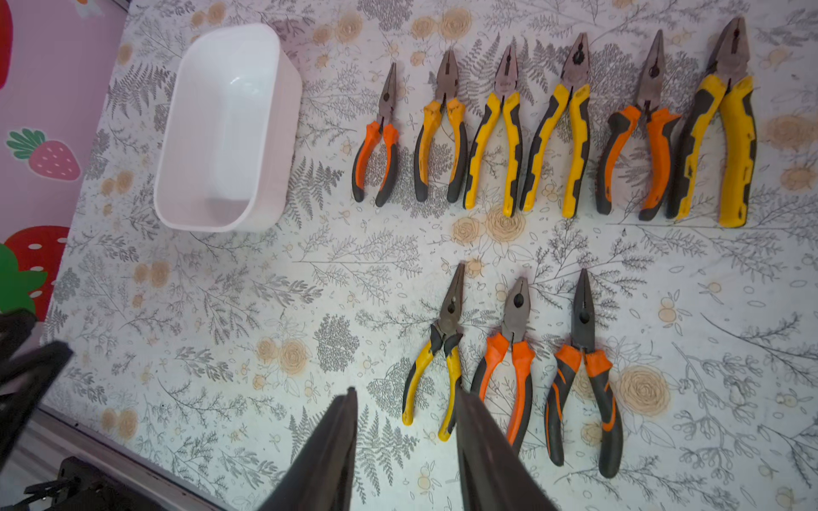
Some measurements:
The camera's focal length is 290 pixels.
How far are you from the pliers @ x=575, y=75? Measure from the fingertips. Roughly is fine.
34 cm

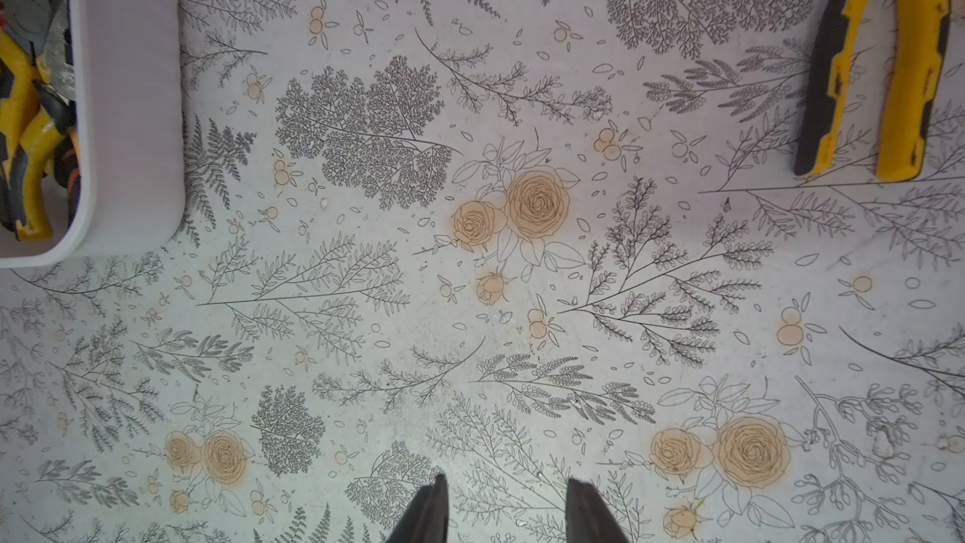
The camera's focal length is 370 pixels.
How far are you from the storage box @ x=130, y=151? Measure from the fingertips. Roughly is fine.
31 cm

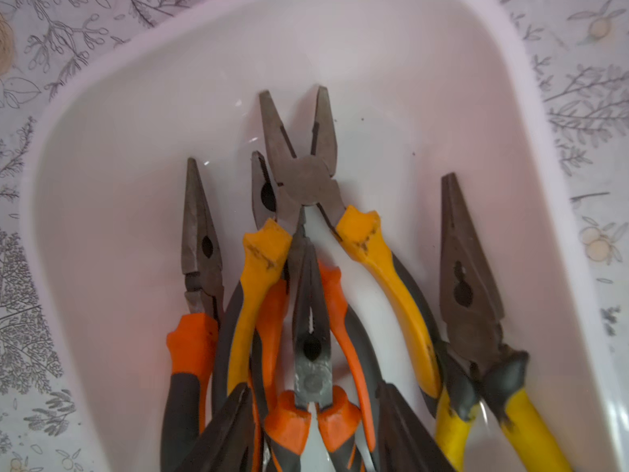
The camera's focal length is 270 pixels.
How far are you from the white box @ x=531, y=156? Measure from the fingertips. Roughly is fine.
9 cm

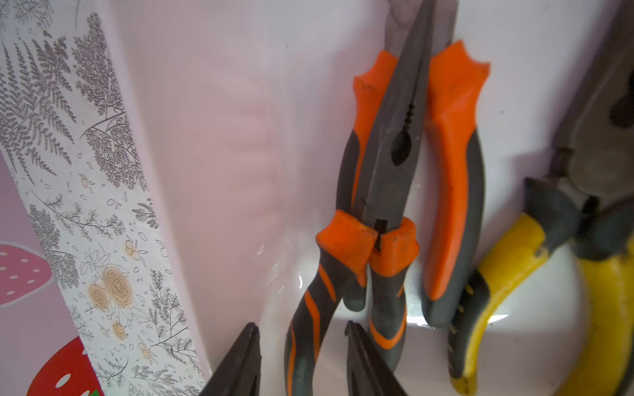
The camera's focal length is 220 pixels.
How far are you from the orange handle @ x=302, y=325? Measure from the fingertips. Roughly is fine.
1 cm

